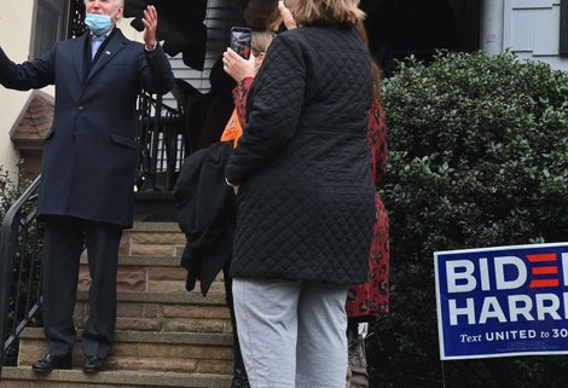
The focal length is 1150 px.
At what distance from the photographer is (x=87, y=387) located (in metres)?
6.02

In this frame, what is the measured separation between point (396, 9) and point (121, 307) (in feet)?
10.6

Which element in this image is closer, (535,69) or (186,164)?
(186,164)

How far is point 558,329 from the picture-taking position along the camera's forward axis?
18.6 ft

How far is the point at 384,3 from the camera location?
28.5 ft

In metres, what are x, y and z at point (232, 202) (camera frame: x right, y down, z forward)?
(-0.24, 0.04, 5.28)

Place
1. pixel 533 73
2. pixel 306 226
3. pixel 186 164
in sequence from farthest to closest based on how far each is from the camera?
pixel 533 73, pixel 186 164, pixel 306 226

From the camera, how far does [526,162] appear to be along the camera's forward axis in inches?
238

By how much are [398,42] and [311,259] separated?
4512 millimetres

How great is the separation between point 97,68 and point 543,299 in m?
2.67

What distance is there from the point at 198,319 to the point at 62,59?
5.50ft

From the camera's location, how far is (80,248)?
6.20 m

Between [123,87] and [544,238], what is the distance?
2.45 metres

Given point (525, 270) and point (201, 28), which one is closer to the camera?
point (525, 270)

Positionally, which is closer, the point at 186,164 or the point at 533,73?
the point at 186,164

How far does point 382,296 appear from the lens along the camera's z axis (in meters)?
4.90

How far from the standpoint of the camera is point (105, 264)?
19.8 ft

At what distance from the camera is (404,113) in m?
6.32

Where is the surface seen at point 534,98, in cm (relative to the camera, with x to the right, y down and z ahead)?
(144, -55, 649)

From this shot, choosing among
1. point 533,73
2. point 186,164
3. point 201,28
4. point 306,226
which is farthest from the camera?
point 201,28

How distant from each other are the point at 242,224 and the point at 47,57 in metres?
2.59

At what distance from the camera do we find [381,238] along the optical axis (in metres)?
4.96

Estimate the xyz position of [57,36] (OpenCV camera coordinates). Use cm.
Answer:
(-339, -235, 1727)
